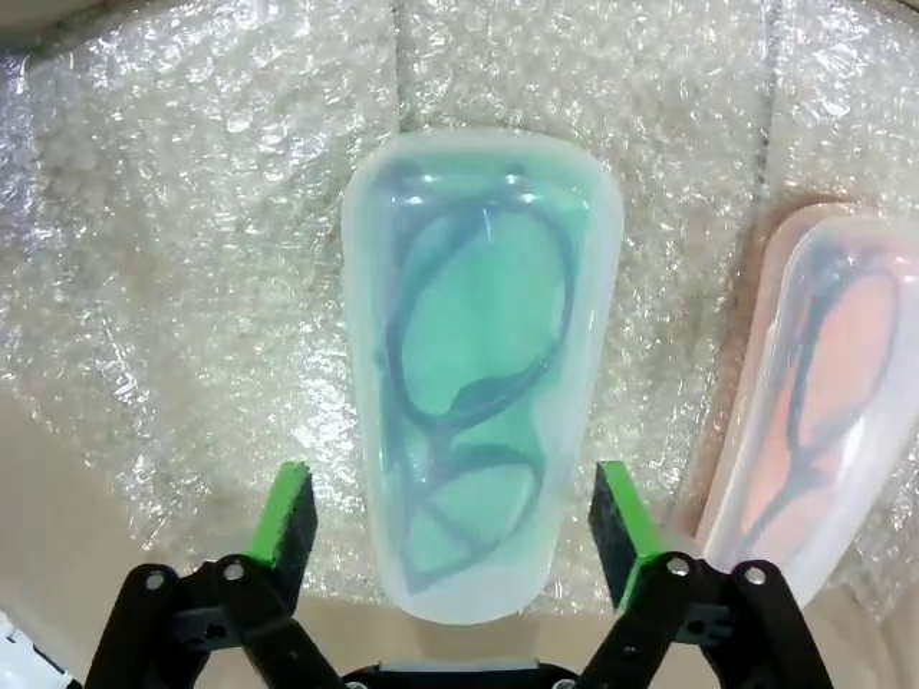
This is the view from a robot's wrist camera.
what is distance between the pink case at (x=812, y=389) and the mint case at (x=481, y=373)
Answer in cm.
About 9.5 cm
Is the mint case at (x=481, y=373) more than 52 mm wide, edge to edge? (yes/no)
Yes
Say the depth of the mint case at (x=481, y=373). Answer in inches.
About 5.5 in
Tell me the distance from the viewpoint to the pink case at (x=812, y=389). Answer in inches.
About 4.9 in
